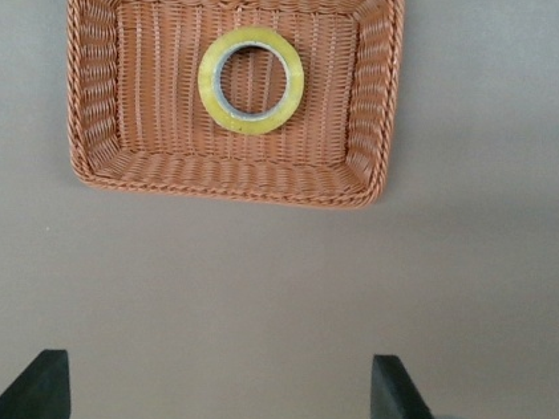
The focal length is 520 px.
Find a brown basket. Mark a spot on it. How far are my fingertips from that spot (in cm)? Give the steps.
Where the fingertips would meet: pixel (221, 382), depth ≈ 16.4 cm
Brown basket: pixel (148, 13), depth ≈ 58.4 cm
Forward = object depth - fingertip depth = 58.4 - 16.4 = 42.0 cm
Right of the fingertips ≈ -11.0 cm
Down from the fingertips ≈ -26.1 cm
Total distance = √(forward² + right² + down²) = √(42.0² + (-11.0)² + (-26.1)²) = 50.7 cm
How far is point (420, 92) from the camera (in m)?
0.594
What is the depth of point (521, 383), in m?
0.665
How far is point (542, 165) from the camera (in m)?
0.606
